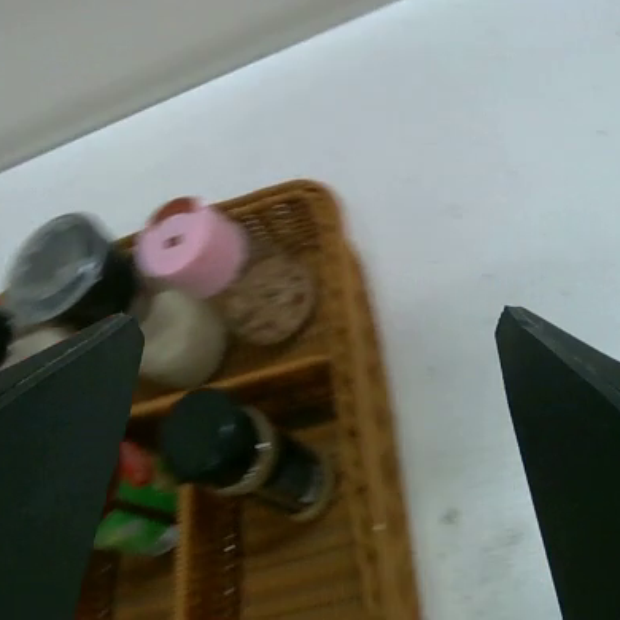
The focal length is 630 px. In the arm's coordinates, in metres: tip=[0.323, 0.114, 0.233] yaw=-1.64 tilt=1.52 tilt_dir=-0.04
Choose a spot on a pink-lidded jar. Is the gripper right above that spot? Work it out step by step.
Pink-lidded jar: at (193, 250)
Where the gripper would land: (506, 519)
Offset right in the picture ≈ -0.113 m
Offset up in the picture ≈ 0.115 m
Picture right, in the arm's axes = (cos(yaw), sin(yaw)) = (cos(-1.64), sin(-1.64)) = (-0.069, -0.998)
Picture up, in the arm's axes = (-sin(yaw), cos(yaw)) = (0.998, -0.069)
Move = offset right * picture right + offset up * picture up = -0.113 * (-0.069, -0.998) + 0.115 * (0.998, -0.069) = (0.123, 0.105) m
Target = tip + move = (0.323, 0.114) + (0.123, 0.105) = (0.446, 0.219) m
Length of the move = sqrt(0.123^2 + 0.105^2) = 0.162 m
Lined up (within 0.02 m)? 0.162 >= 0.02, so no
